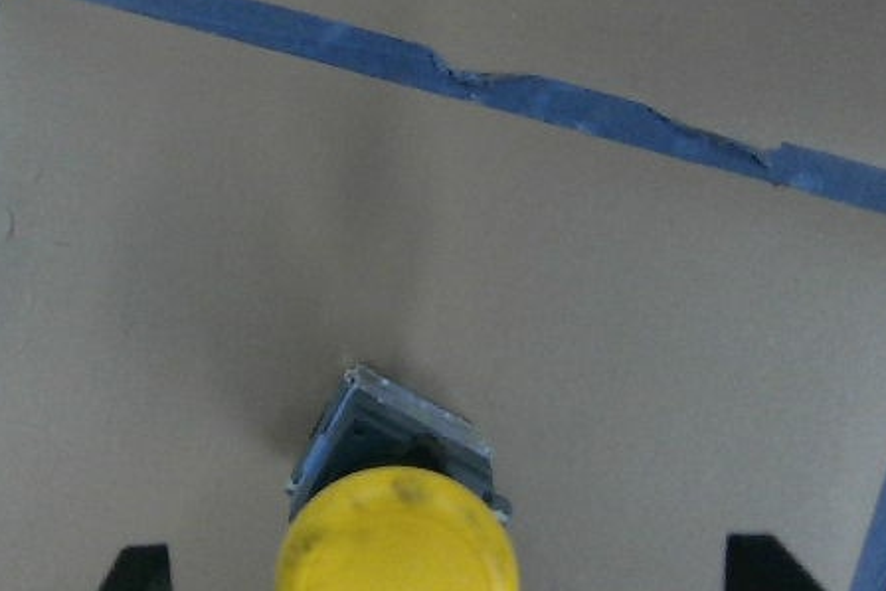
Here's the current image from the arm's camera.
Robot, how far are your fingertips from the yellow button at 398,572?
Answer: The fingertips are 0.8 in from the yellow button at 398,572.
